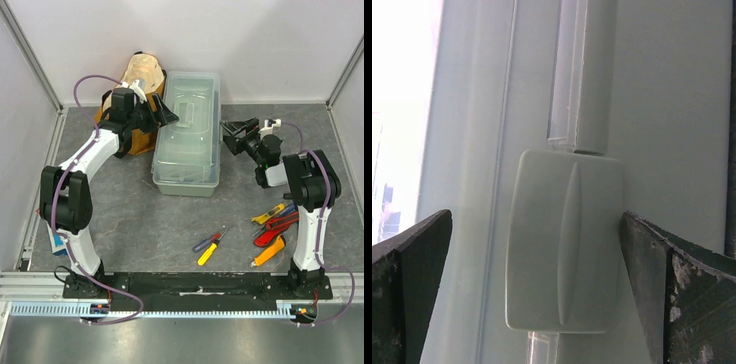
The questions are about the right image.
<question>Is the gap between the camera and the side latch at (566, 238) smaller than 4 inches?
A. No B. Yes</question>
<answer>A</answer>
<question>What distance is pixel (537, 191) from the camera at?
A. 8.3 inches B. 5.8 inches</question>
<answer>B</answer>
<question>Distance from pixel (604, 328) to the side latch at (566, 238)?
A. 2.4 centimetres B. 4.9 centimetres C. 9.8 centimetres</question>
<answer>B</answer>
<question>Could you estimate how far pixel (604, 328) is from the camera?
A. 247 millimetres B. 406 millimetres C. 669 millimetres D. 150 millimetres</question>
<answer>D</answer>
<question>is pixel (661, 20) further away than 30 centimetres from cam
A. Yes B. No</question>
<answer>B</answer>
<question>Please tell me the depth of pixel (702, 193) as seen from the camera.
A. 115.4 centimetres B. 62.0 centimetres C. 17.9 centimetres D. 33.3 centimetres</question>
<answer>C</answer>
